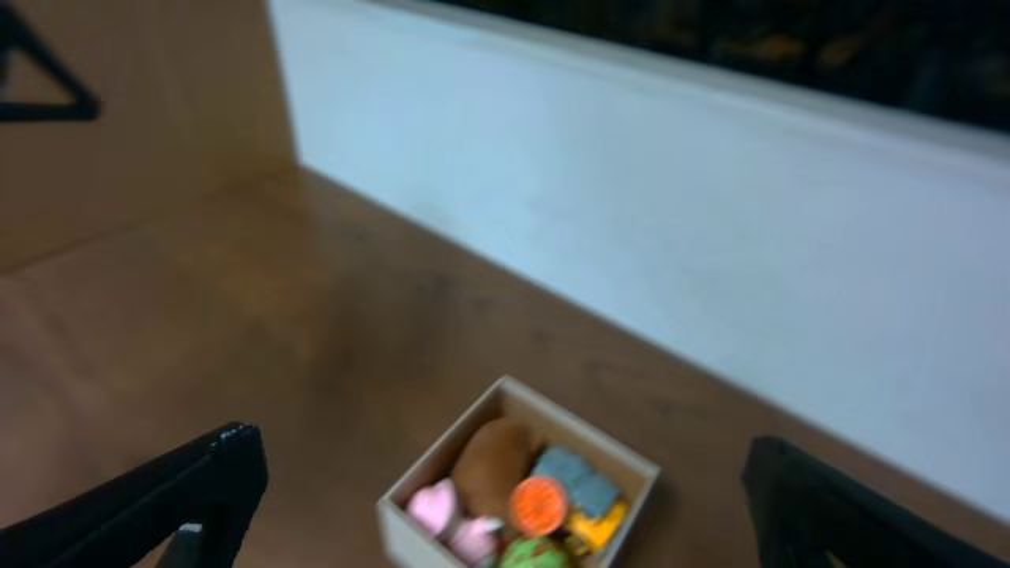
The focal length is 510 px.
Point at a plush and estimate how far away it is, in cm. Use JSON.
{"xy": [493, 466], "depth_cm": 50.4}
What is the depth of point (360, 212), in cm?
101.3
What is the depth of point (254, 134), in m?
1.048
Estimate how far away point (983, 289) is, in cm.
48.6
